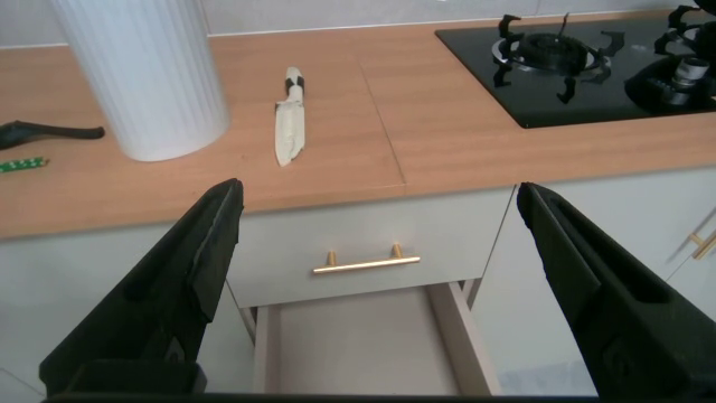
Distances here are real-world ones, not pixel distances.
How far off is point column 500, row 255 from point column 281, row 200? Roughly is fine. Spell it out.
Thirty centimetres.
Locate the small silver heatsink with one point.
Not visible.
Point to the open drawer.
column 358, row 335
